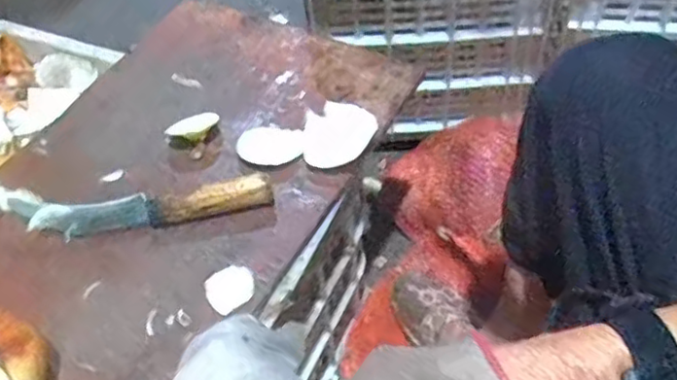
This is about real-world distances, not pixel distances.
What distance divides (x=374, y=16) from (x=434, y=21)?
7.4 centimetres

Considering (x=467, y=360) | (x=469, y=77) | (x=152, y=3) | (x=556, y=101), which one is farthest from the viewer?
(x=152, y=3)

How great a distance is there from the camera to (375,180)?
94.8 cm

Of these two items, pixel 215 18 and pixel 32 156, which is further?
pixel 215 18

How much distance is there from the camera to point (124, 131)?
0.630m

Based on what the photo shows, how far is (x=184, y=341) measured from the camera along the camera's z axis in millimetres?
487

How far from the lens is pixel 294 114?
0.624 metres

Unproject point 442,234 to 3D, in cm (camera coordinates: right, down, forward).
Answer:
(13.1, 5.6, 82.2)

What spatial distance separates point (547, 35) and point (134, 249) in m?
0.560

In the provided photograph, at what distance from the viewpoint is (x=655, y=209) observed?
1.333 ft

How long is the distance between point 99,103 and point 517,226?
0.419m

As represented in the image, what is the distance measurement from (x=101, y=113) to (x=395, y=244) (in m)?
0.412

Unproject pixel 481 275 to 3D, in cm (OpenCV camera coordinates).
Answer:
(17.5, 10.4, 79.4)

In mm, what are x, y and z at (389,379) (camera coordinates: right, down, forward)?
(22, 81, 277)

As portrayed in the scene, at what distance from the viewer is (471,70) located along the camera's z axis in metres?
0.852

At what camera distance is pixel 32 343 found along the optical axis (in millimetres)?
442

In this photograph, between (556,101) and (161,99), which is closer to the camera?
(556,101)

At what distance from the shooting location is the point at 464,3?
77.4cm

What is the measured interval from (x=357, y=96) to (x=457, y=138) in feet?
0.874

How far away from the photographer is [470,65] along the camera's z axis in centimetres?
84.4

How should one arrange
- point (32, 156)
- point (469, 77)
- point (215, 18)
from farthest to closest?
point (469, 77)
point (215, 18)
point (32, 156)

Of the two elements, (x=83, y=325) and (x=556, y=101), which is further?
(x=83, y=325)

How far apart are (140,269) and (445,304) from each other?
380 millimetres
